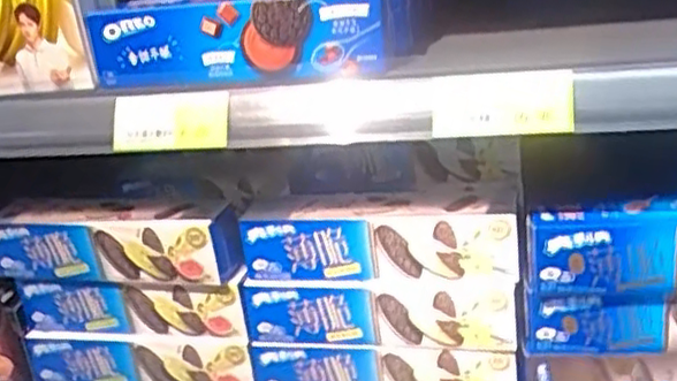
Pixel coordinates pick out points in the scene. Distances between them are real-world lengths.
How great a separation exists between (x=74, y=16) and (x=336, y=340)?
31.3cm

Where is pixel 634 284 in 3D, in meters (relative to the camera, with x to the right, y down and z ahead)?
(0.205, 0.065, 0.524)

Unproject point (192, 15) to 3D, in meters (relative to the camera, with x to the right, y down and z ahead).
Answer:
(-0.101, -0.121, 0.529)

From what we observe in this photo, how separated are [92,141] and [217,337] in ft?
0.64

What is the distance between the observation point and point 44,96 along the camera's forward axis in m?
0.57

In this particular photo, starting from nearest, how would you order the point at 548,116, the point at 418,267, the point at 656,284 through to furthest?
the point at 548,116 < the point at 656,284 < the point at 418,267

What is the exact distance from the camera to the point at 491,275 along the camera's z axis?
0.56m

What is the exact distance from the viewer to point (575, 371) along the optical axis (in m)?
0.57

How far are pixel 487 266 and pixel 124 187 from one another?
50.6 centimetres

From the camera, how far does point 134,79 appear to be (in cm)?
55.2

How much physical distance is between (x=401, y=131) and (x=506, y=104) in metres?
0.07

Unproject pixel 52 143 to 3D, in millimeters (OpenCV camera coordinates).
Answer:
(-211, -35, 570)

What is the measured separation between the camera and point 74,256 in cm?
64.5

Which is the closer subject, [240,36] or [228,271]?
[240,36]

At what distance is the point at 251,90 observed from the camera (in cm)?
52.3

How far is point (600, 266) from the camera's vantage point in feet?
1.72

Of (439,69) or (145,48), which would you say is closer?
(439,69)

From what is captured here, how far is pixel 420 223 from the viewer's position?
0.57m

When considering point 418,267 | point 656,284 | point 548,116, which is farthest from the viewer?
point 418,267

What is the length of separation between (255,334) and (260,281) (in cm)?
4.9

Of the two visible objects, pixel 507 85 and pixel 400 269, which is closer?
pixel 507 85

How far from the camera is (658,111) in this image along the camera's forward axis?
18.27 inches

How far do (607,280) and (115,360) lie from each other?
42.0cm
